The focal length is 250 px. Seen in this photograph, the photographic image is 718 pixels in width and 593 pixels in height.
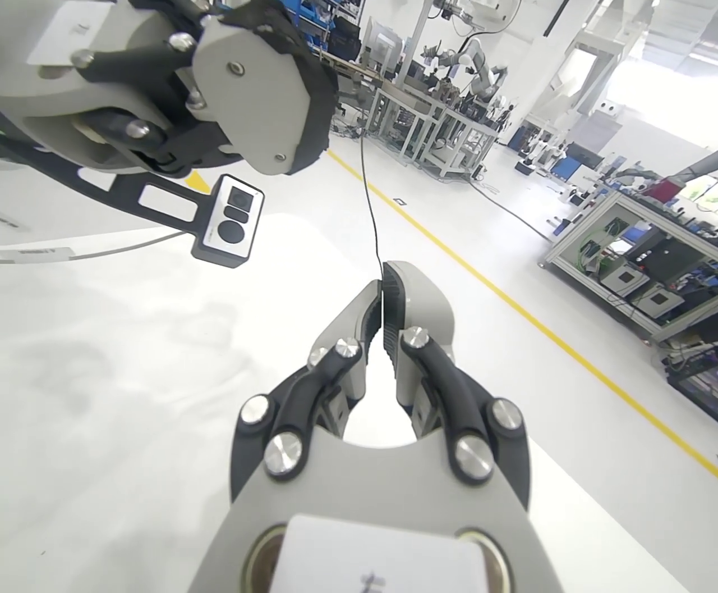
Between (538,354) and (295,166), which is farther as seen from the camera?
(538,354)

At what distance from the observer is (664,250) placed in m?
2.32

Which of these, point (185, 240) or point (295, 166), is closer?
point (295, 166)

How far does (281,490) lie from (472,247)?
8.770ft

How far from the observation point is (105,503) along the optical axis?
0.18 m

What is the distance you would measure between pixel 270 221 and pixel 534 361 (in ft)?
5.92

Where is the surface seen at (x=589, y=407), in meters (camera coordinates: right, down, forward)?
(1.258, 0.784, 1.509)

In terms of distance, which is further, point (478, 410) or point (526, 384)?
point (526, 384)

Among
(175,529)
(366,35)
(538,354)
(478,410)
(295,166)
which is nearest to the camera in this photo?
(478,410)

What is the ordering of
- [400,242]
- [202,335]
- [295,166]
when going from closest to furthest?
1. [295,166]
2. [202,335]
3. [400,242]

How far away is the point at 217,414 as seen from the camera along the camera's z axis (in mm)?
250

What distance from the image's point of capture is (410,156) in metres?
3.84

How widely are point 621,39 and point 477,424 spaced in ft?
22.67

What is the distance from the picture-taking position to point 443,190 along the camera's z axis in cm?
347.8

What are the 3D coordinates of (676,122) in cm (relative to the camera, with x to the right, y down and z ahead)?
(474.6, -247.8, 398.8)

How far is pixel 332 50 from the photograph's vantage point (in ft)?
11.62

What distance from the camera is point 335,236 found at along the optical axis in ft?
5.82

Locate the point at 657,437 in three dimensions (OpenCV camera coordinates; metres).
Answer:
(1.699, 0.984, 1.528)

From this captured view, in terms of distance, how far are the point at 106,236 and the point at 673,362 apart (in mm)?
3402

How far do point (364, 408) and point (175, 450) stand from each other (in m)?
0.19

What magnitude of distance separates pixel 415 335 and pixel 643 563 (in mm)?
506

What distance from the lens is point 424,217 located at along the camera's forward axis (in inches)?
101.80

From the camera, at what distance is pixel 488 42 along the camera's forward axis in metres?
4.38
